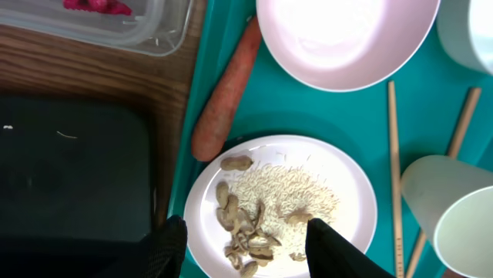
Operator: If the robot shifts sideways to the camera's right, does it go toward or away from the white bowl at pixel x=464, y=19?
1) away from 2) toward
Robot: 2
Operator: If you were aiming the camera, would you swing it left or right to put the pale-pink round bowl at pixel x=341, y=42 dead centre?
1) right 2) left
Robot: 1
